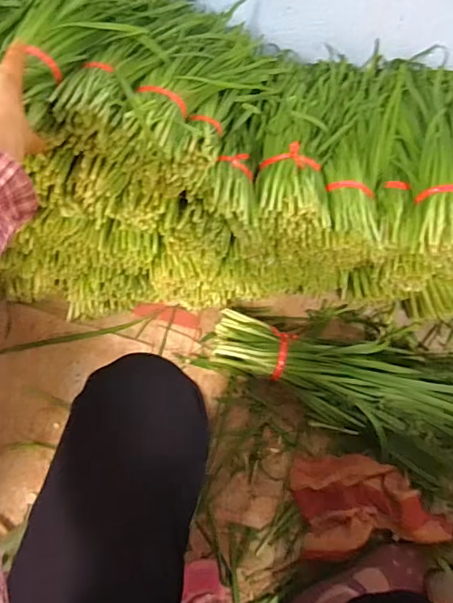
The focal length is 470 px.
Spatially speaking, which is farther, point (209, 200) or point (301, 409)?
point (301, 409)

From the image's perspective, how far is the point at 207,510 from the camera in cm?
77.9

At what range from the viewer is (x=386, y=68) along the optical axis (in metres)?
0.838

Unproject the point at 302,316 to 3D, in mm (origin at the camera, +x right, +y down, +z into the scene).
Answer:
(141, 27, 875)

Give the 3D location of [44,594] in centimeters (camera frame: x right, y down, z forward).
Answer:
(-14.4, 23.2, 37.0)

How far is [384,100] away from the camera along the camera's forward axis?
2.669ft

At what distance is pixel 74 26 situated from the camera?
55.7cm

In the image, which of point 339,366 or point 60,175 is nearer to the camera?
point 60,175

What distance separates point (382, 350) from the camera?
2.628ft

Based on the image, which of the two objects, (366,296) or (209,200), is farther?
(366,296)

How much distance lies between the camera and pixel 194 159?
59.8 centimetres

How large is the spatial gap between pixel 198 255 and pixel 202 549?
469 millimetres

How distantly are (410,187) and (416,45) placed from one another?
271 millimetres

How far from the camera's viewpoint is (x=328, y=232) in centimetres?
68.7

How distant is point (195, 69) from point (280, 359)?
1.496 ft

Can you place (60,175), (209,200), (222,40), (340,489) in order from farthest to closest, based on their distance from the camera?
(340,489), (222,40), (209,200), (60,175)

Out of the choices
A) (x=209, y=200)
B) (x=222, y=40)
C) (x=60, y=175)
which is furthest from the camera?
(x=222, y=40)

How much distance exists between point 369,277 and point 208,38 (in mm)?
467

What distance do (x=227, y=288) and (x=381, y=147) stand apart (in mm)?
343

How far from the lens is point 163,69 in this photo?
2.065 ft

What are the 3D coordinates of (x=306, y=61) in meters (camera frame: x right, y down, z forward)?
(0.147, -0.447, 0.864)

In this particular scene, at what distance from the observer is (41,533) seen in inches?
15.26

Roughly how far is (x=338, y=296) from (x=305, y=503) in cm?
35.8
